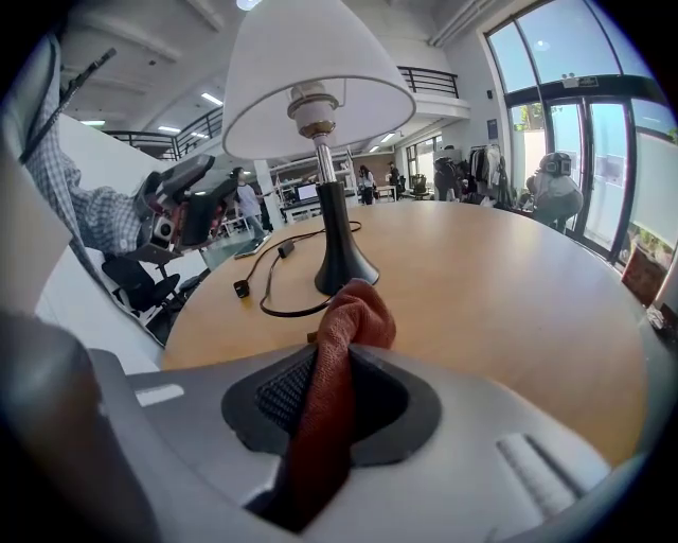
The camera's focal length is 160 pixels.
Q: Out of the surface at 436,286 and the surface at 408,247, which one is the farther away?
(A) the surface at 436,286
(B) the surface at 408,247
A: (B)
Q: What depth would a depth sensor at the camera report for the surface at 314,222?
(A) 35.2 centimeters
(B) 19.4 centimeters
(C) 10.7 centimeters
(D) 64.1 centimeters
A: (D)
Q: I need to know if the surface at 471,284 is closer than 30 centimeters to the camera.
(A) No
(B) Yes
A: (B)
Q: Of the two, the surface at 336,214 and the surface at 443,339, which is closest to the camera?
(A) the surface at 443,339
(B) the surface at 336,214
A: (A)
